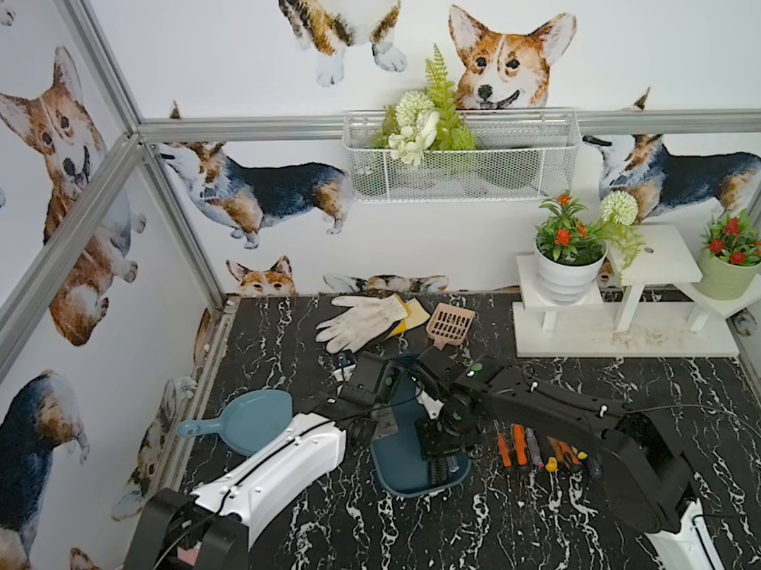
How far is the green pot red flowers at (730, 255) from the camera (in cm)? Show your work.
True size ≈ 16.5 cm
Edges: (719, 298), (740, 212)
Size in pixels = √((740 - 719)² + (298 - 212)²) = 89 px
Focal length ≈ 530 px
Distance from the camera = focal length × true size / size in pixels = 530 × 16.5 / 89 = 98.3 cm
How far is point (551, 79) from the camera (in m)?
0.910
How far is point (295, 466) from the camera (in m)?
0.540
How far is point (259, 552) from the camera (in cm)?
87.9
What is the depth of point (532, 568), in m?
0.845
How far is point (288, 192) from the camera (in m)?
1.066
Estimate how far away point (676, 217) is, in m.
1.128
